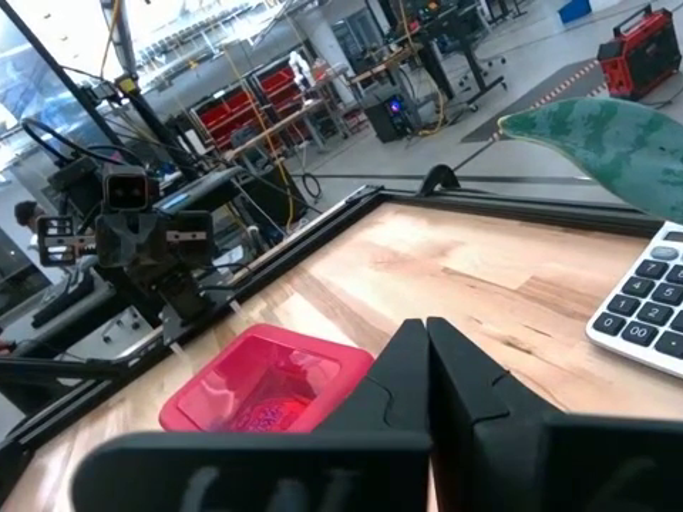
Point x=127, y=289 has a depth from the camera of 46.0 in.
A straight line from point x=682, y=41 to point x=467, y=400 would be 168.1 in long.
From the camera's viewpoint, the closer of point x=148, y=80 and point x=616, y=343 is point x=616, y=343.
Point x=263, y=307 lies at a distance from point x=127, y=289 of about 24.8 in.
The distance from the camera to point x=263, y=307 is 27.3 in.
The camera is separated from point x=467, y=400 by 2.6 in.
